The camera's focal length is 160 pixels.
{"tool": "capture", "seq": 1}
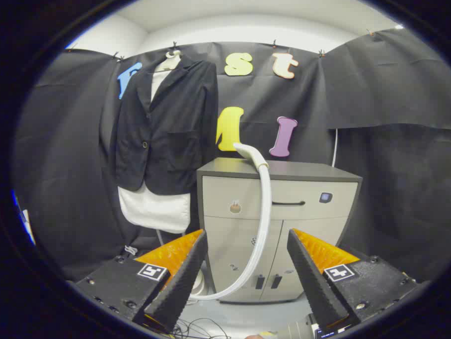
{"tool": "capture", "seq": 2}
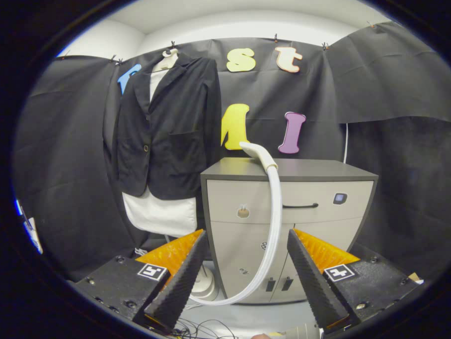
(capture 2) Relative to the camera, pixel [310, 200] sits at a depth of 15 in.
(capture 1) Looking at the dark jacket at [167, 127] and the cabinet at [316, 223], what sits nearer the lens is the cabinet.
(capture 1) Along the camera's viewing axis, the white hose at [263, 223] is 14 in out.
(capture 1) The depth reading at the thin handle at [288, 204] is 17 in.
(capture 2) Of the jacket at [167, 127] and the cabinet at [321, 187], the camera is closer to the cabinet.
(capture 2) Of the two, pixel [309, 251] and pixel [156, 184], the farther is pixel [156, 184].
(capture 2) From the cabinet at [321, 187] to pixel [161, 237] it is 57 in.
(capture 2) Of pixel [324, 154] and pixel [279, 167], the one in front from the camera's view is pixel [279, 167].
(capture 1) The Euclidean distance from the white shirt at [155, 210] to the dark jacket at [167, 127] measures 13 in.
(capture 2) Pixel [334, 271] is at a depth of 2 in.
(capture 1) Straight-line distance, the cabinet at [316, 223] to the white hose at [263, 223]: 9 in.
